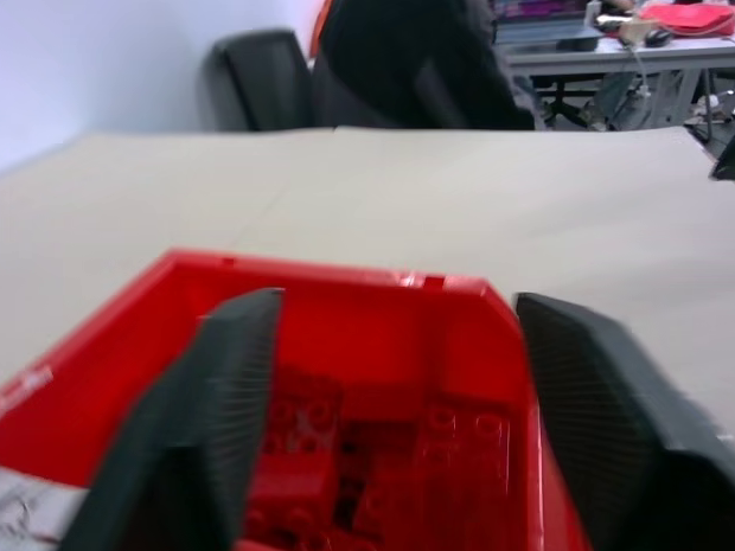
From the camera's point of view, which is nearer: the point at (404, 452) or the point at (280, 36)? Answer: Should be the point at (404, 452).
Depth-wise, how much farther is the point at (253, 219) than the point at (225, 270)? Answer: Just about 21.7 cm.
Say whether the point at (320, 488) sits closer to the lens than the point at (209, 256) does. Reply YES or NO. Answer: YES
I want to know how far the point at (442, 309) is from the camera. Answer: About 18.1 cm.
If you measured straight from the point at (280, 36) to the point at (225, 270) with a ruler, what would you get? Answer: ~97.4 cm
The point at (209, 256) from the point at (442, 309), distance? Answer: My estimate is 11.5 cm.
